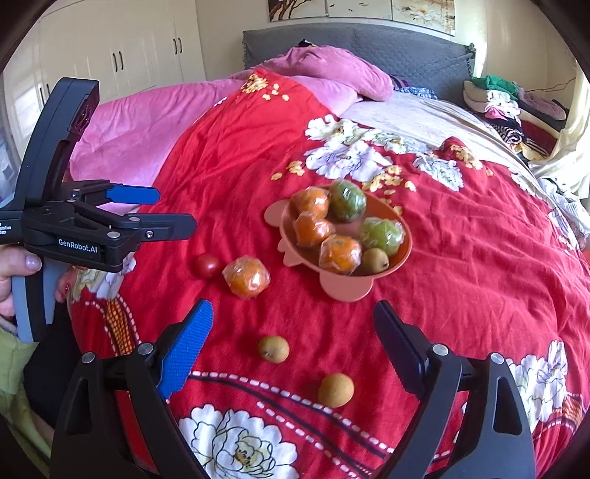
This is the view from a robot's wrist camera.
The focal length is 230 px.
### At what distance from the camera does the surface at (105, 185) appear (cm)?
~15.1 cm.

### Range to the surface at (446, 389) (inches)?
~1.8 in.

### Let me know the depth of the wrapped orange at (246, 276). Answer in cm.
~19.6 cm.

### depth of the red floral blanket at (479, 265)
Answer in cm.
~19.2 cm.

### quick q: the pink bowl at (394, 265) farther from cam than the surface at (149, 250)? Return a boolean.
False

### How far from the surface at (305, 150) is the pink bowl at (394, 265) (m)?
~0.292 m.

